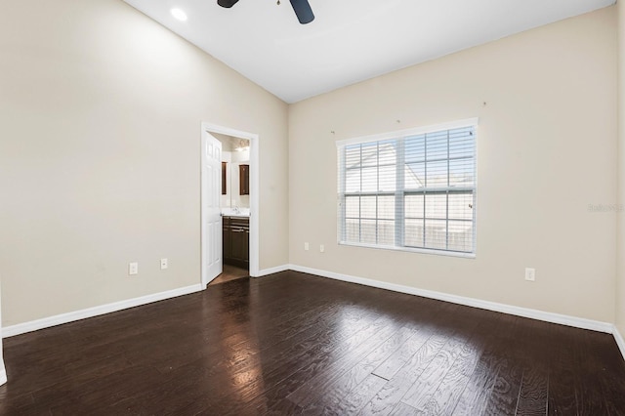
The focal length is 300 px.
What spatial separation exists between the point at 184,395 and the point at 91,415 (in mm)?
442

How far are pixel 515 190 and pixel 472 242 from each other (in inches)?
26.2

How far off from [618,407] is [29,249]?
14.1 ft

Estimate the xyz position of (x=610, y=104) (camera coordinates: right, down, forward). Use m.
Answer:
(2.48, -0.86, 2.51)

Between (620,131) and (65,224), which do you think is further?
(65,224)

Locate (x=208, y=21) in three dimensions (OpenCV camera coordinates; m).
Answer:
(-1.12, -2.01, 3.26)

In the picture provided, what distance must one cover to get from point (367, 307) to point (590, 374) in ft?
5.76

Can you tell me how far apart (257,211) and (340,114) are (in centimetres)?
187

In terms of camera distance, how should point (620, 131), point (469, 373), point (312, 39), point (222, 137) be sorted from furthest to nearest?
point (222, 137) > point (312, 39) > point (620, 131) > point (469, 373)

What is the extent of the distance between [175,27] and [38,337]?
3.35 meters

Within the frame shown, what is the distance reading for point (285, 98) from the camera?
190 inches

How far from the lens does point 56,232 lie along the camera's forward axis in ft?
9.02

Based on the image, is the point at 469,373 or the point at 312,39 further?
the point at 312,39

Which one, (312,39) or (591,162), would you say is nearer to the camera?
(591,162)

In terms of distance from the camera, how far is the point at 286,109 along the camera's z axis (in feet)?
16.4

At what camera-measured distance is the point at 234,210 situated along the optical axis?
19.7ft

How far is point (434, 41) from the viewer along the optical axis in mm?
3127

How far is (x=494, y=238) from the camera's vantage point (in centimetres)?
306

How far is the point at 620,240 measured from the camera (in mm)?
2352

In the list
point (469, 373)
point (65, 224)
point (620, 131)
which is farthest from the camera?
point (65, 224)

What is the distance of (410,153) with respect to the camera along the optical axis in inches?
144

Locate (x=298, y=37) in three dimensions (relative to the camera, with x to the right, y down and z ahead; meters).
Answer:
(-0.16, -1.88, 3.32)

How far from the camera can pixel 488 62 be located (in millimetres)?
3076
